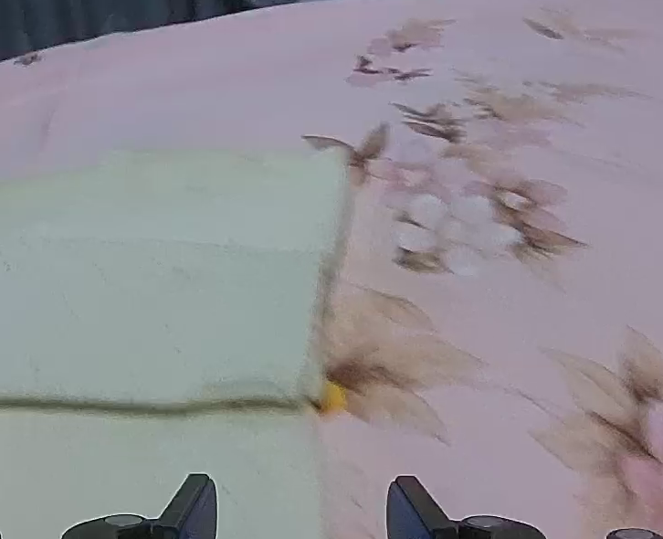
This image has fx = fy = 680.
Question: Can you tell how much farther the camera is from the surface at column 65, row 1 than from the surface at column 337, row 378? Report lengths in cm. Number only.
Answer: 117.7

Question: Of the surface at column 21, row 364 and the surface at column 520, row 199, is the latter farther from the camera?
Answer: Yes

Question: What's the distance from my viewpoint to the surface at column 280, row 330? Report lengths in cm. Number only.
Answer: 28.6

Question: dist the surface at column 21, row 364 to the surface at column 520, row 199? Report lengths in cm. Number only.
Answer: 25.9

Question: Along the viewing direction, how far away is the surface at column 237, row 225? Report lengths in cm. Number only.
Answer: 34.4

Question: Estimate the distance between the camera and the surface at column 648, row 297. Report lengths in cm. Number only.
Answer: 28.6

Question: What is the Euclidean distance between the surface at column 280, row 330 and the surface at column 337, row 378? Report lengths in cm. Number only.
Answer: 3.6

